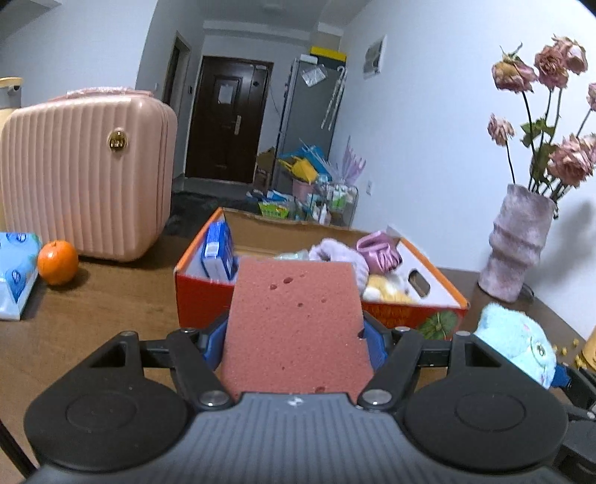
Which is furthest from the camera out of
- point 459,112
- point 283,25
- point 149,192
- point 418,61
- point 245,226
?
point 283,25

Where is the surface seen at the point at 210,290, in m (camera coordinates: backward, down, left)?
(-0.245, 0.038, 0.078)

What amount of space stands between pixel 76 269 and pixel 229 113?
4.422m

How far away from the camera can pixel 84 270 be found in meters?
0.311

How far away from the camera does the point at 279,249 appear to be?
476 millimetres

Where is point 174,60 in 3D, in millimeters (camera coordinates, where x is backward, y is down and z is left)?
(-2794, -2475, 1607)

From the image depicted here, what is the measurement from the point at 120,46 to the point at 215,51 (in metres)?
2.311

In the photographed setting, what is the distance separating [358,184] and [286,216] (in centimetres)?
84.2

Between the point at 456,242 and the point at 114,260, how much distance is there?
41.67 inches

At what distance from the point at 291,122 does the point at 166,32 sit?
1756mm

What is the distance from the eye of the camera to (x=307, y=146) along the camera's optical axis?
8.973 feet

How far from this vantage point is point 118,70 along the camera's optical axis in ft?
5.714

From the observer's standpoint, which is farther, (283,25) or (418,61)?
(283,25)

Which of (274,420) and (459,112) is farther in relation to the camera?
(459,112)

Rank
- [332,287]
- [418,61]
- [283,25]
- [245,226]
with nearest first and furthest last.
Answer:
[332,287] < [245,226] < [418,61] < [283,25]

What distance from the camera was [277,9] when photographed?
2.647 meters

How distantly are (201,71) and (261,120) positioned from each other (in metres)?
1.341

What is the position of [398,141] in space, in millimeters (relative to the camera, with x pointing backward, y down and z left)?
(-1433, -611, -581)

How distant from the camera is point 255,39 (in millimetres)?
3503

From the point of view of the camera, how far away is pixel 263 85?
12.828 feet

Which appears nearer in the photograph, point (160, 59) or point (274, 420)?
point (274, 420)

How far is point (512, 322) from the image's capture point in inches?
5.91

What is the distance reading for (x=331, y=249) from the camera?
1.072ft
